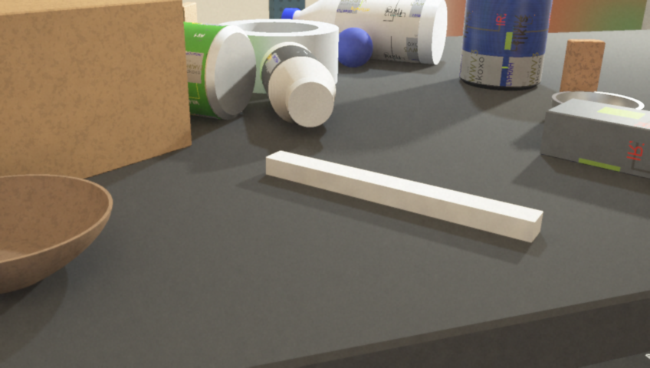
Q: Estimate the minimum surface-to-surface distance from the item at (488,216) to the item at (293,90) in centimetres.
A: 5.3 centimetres
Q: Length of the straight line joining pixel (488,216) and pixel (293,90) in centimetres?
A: 16.7 centimetres
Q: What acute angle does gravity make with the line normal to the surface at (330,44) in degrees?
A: 90°
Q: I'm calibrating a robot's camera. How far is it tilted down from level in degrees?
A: 22°
